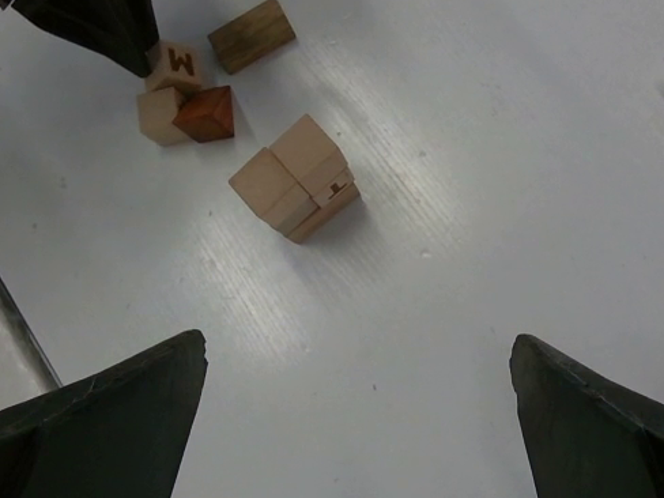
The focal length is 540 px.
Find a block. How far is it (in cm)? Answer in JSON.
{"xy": [260, 30], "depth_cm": 39.3}
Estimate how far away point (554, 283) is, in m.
0.360
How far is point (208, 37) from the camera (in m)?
0.398
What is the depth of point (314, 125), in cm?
29.9
